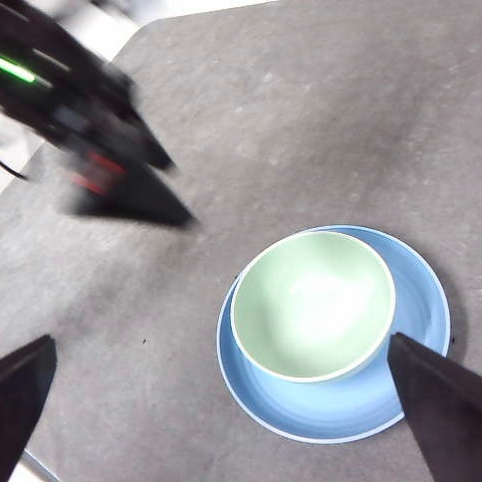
EE vertical move in image to aim at the blue plate near (x=348, y=409):
Down.
TCP lateral offset to the blue plate near (x=348, y=409):
3.9 inches right.
jaw tip to the green bowl near (x=312, y=301) distance:
12.4 inches.
forward distance from the fingertips along the tool axis to the blue plate near (x=348, y=409):
7.2 inches.
